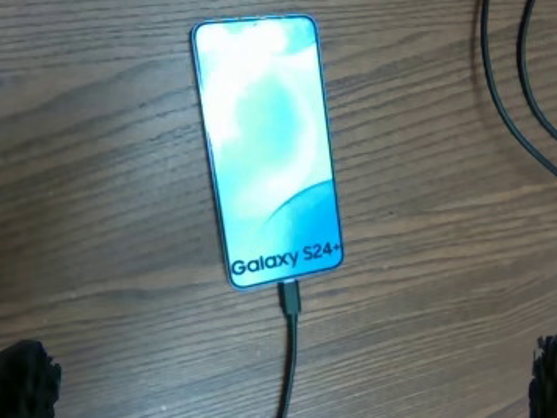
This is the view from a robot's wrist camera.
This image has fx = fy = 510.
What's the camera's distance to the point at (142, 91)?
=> About 11.3 in.
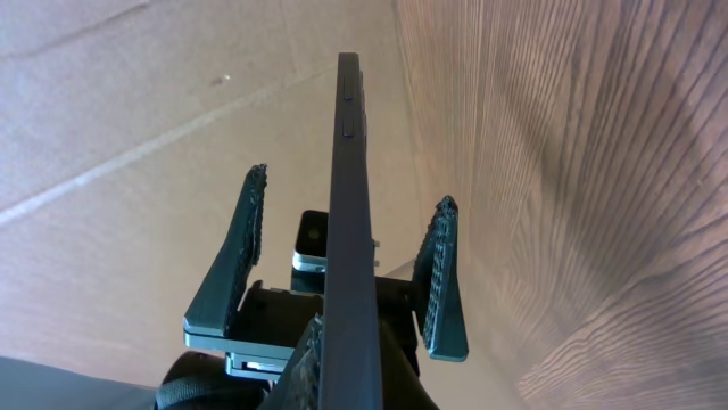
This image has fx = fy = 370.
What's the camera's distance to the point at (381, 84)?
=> About 20.9 in.
